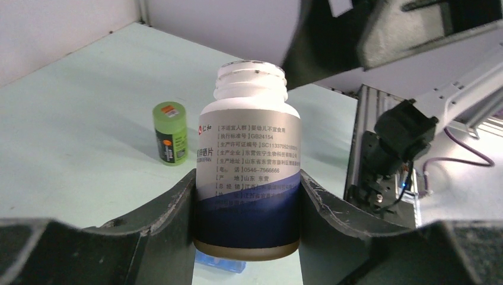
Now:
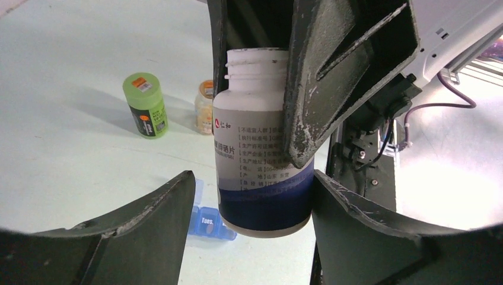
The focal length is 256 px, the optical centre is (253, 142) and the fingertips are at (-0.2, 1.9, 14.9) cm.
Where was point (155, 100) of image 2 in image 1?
[179, 126]
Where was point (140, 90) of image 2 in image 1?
[167, 116]
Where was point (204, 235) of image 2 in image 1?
[212, 264]
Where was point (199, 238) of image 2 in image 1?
[205, 268]
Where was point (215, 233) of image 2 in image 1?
[222, 263]
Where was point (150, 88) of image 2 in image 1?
[177, 115]
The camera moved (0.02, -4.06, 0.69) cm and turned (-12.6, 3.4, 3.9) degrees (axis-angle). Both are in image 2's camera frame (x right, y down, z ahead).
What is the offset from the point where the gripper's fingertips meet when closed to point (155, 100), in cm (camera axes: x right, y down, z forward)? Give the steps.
Match in image 1: (179, 126)
Lens distortion: small
Corrected for the turn = (179, 126) rotated by (12.6, -3.4, -3.9) degrees = (156, 73)
Parallax in y = 73 - 100 = -27 px
Pixels from centre = 73 - 142 = -69 px
Depth = (focal length * move down - pixels from centre * move ahead) / parallax = (256 * (-4.06) - (-69) * 0.69) / (-27) = (-1039.36 - (-47.61)) / (-27) = -991.75 / (-27) = 36.7 cm
Right of the camera ≈ -14.2 cm
Down from the camera ≈ -6.2 cm
Offset = (right, down, depth) - fingertips = (-14.2, -6.2, 36.7) - (-0.2, 1.9, 14.9) = (-14.0, -8.1, 21.8) cm
If I closed now, would that point be between the fingertips? no
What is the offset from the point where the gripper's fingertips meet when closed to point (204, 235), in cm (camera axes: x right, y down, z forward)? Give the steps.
Match in image 1: (212, 264)
Lens distortion: small
Corrected for the turn = (212, 264) rotated by (12.6, -3.4, -3.9) degrees = (206, 204)
Parallax in y = 204 - 235 = -31 px
Pixels from centre = 204 - 142 = 62 px
Depth = (focal length * move down - pixels from centre * move ahead) / parallax = (256 * (-4.06) - 62 * 0.69) / (-31) = (-1039.36 - 42.78) / (-31) = -1082.14 / (-31) = 34.9 cm
Right of the camera = (x - centre x) * depth / focal length = (204 - 253) * 34.9 / 256 = -6.7 cm
Down from the camera = (y - centre y) * depth / focal length = (235 - 142) * 34.9 / 256 = 12.7 cm
Offset = (right, down, depth) - fingertips = (-6.7, 12.7, 34.9) - (-0.2, 1.9, 14.9) = (-6.5, 10.8, 20.0) cm
If I closed now, would that point be between the fingertips? no
